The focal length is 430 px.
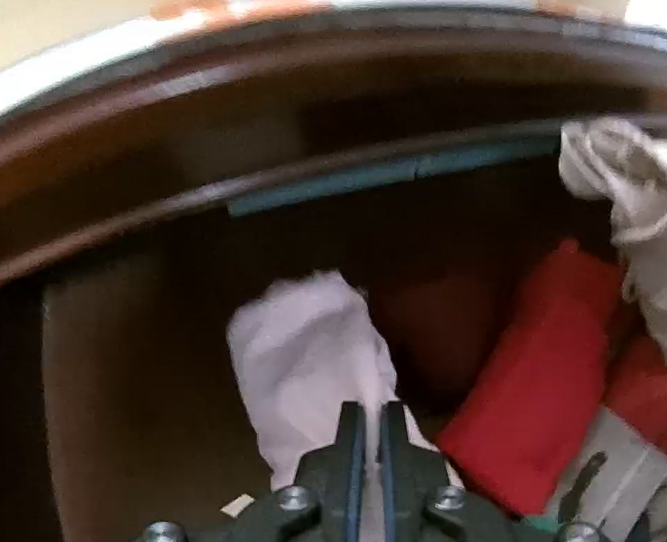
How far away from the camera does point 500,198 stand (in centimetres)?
28.3

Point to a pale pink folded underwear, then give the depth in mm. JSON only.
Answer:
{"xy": [309, 360], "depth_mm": 128}

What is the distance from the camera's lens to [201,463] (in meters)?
0.174

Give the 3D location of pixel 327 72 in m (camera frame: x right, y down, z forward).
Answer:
(-0.003, -0.062, 0.124)

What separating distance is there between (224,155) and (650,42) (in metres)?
0.215

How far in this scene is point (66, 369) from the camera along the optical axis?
7.86 inches

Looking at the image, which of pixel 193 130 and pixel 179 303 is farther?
pixel 179 303

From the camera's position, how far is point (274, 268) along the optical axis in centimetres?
24.1

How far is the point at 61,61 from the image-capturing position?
0.312ft

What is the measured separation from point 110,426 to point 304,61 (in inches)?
7.24

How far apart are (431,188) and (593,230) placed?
0.407ft

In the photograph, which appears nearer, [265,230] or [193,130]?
[193,130]

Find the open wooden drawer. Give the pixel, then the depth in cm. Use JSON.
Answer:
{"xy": [119, 388], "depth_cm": 19.5}

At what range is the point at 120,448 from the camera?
6.93 inches

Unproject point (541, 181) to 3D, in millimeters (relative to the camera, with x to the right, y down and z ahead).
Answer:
(159, -73, 298)

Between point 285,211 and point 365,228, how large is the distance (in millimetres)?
52

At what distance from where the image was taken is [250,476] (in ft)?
0.559

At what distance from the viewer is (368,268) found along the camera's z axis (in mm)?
242

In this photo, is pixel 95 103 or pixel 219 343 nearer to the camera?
pixel 95 103
